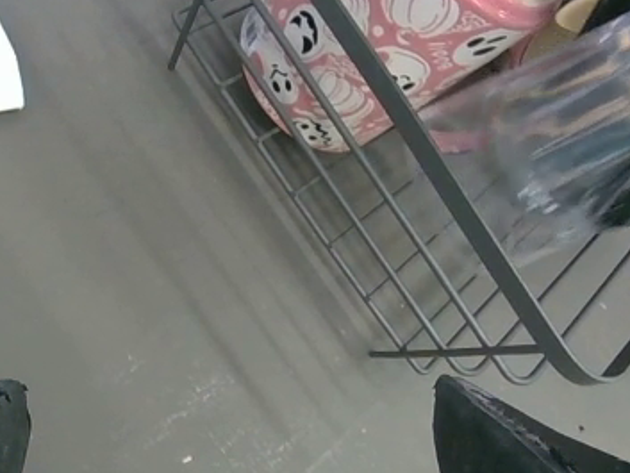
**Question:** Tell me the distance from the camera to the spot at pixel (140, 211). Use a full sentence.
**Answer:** The distance between the camera and the spot at pixel (140, 211) comes out to 309 mm.

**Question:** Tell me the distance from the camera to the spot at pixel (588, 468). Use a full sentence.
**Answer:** The distance between the camera and the spot at pixel (588, 468) comes out to 96 mm.

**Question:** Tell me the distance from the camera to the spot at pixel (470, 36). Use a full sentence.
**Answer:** The distance between the camera and the spot at pixel (470, 36) comes out to 265 mm.

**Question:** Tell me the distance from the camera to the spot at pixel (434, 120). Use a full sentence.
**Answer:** The distance between the camera and the spot at pixel (434, 120) comes out to 295 mm.

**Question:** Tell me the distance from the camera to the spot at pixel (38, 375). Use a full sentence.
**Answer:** The distance between the camera and the spot at pixel (38, 375) comes out to 258 mm.

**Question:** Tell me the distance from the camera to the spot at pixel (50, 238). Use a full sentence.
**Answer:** The distance between the camera and the spot at pixel (50, 238) comes out to 281 mm.

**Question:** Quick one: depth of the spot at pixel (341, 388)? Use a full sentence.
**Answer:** The distance from the camera to the spot at pixel (341, 388) is 336 mm.

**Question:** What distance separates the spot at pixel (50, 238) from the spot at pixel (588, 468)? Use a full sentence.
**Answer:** The vector from the spot at pixel (50, 238) to the spot at pixel (588, 468) has a length of 238 mm.

